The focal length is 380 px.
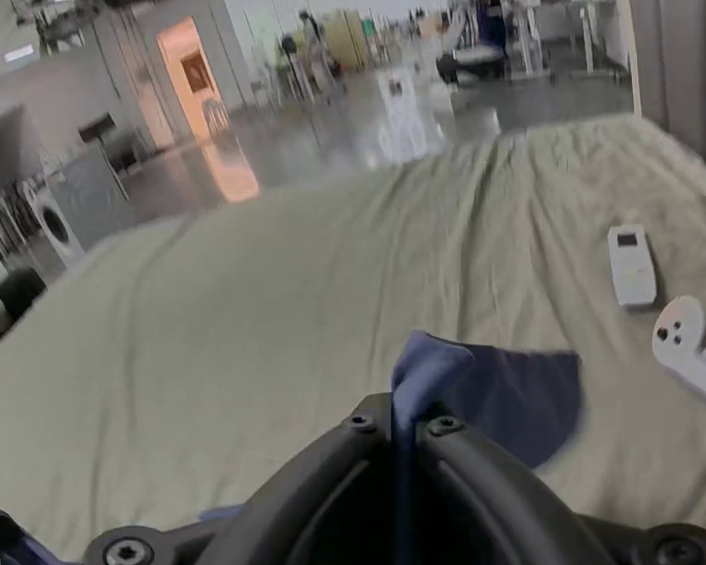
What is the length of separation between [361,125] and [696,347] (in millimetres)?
3494

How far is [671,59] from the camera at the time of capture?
463 mm

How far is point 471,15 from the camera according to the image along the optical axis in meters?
3.044

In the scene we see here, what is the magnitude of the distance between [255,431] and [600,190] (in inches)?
24.81

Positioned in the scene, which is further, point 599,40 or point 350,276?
point 599,40

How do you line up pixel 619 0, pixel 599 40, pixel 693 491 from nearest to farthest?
pixel 693 491
pixel 619 0
pixel 599 40

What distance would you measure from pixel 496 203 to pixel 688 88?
0.443 metres

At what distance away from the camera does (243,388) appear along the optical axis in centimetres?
48.9

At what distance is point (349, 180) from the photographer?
933mm

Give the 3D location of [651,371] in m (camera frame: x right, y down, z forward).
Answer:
(0.285, 0.097, 0.293)

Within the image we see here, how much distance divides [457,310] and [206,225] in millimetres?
801

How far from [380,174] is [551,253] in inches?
20.62

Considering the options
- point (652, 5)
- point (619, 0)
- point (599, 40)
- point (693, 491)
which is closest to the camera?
point (693, 491)

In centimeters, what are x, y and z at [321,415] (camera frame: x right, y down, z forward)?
(-3.7, 14.9, 41.8)

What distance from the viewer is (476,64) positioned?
318.0 centimetres

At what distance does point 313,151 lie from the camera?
3217mm

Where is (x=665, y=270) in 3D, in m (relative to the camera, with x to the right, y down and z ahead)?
(0.380, -0.003, 0.364)

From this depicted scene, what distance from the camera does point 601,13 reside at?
2.466 metres

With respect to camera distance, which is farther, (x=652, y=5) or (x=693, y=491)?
(x=652, y=5)

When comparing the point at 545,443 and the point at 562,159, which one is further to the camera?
the point at 562,159

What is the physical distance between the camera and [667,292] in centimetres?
34.3

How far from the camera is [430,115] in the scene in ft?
9.547

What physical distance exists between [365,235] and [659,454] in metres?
0.563
